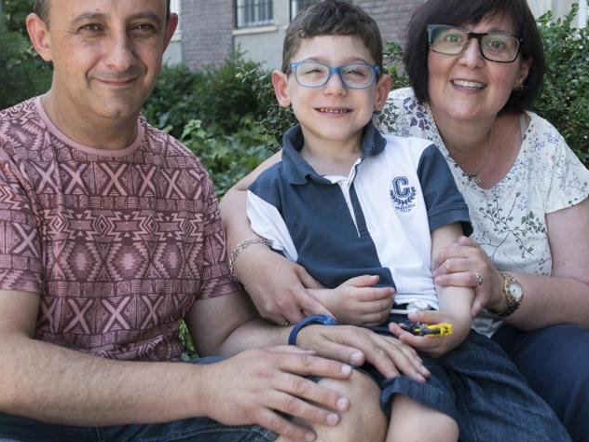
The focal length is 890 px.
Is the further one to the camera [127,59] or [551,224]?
[551,224]

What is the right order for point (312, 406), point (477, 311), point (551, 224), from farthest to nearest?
point (551, 224), point (477, 311), point (312, 406)

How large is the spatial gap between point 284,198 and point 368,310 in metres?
0.44

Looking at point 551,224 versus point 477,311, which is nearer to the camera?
point 477,311

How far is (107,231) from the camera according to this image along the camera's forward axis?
213cm

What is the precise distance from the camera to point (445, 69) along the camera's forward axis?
2754mm

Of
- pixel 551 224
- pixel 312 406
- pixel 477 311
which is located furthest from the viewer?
pixel 551 224

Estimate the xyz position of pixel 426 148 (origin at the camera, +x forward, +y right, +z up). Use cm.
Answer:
(253, 37, 20)

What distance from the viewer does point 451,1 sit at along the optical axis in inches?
109

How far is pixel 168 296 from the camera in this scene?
7.28 ft

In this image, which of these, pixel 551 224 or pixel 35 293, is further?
pixel 551 224

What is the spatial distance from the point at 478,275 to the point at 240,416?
0.74m

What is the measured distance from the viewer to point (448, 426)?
6.52ft

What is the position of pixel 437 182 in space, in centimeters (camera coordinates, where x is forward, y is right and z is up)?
(245, 39, 11)

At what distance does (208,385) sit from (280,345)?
0.96 ft

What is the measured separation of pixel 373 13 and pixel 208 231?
31.6ft

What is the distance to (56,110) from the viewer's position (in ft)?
7.09

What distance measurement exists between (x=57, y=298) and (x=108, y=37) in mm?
617

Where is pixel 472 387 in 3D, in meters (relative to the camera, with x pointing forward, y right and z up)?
(2.25, 0.45, -0.42)

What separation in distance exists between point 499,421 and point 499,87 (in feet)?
3.47

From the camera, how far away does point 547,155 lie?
2830 mm

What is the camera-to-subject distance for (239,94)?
915 centimetres

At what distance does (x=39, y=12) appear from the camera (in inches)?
84.7
